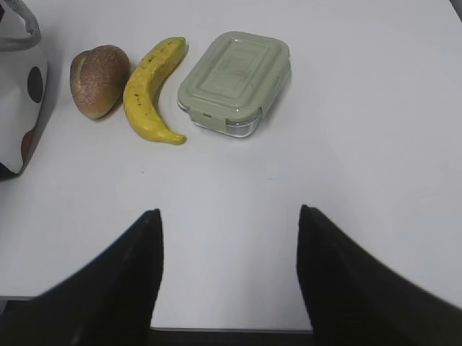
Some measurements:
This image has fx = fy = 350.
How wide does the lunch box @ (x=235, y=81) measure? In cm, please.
Approx. 11.2cm.
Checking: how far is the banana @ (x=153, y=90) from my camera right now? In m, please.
Approx. 0.474m.
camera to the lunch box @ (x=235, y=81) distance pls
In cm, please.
Approx. 41.2cm.
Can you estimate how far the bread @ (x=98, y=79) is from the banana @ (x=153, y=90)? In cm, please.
Approx. 6.9cm.
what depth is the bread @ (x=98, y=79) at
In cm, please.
Approx. 44.6cm.
